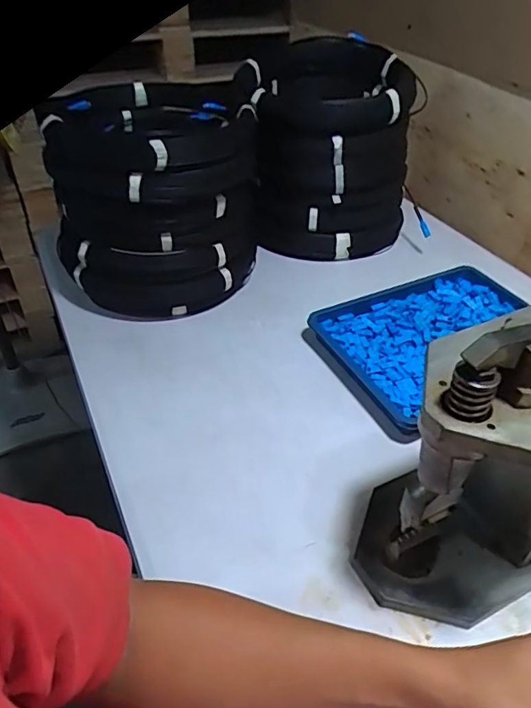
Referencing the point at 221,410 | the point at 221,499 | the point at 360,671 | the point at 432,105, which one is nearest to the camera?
the point at 360,671

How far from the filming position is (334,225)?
869mm

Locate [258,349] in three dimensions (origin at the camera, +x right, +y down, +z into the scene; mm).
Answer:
(-9, -6, 742)

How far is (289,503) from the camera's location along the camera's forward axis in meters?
0.561

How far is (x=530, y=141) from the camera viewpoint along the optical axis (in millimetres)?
924

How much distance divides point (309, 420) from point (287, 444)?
0.048 metres

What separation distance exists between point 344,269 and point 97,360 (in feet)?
1.483

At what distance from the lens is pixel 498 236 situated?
1.079 meters

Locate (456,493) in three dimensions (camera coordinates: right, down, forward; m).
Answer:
(0.156, 0.114, 0.424)

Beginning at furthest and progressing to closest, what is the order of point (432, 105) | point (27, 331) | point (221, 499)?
point (27, 331) → point (432, 105) → point (221, 499)

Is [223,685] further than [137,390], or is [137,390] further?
[137,390]

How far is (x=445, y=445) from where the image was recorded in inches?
14.40

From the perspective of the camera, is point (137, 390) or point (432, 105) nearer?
point (137, 390)

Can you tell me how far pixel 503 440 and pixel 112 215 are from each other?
1.721 ft

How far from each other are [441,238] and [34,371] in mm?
1206

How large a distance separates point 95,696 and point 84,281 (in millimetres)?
527

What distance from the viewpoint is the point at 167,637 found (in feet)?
1.247

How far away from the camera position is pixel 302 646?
0.371 metres

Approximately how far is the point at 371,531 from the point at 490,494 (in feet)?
0.391

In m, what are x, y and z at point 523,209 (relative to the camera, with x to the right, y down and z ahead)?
(0.495, -0.277, 0.995)

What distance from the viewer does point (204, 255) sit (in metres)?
0.722

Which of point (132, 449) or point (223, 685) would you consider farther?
point (132, 449)

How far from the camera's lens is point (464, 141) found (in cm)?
103.3
